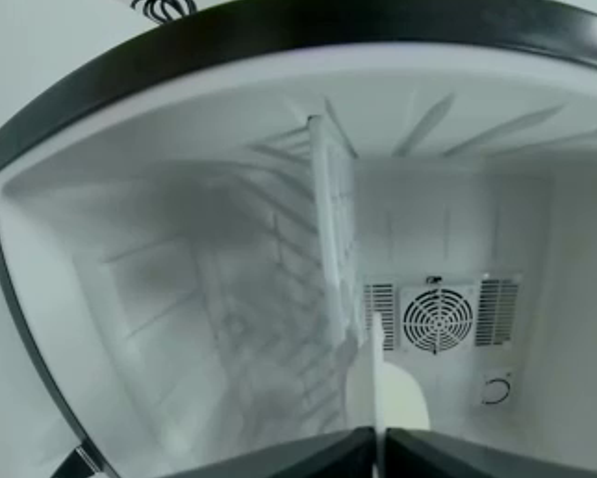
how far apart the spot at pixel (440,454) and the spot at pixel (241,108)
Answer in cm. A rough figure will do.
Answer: 13 cm.
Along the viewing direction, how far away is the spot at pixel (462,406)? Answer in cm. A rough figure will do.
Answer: 29 cm.
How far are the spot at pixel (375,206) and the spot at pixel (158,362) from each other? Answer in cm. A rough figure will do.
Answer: 24 cm.
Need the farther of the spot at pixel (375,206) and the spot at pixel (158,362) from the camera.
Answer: The spot at pixel (375,206).
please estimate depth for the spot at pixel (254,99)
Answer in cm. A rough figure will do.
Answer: 9 cm.
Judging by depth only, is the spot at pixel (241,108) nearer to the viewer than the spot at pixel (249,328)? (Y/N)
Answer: Y.
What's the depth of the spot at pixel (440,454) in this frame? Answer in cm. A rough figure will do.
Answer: 6 cm.
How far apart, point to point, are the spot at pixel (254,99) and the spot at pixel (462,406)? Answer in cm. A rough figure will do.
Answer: 40 cm.
